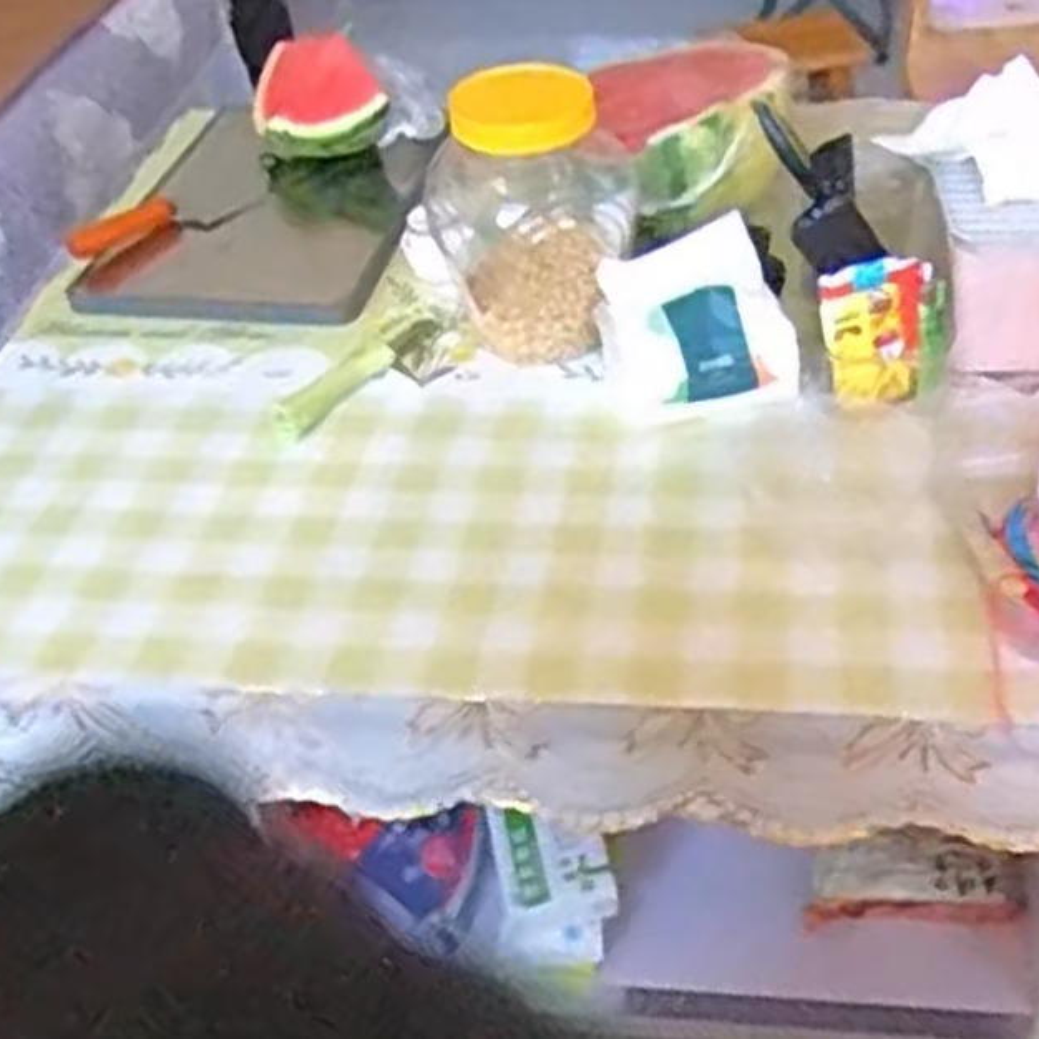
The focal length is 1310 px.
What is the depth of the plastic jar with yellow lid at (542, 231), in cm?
93.9
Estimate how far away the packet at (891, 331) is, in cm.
88.1
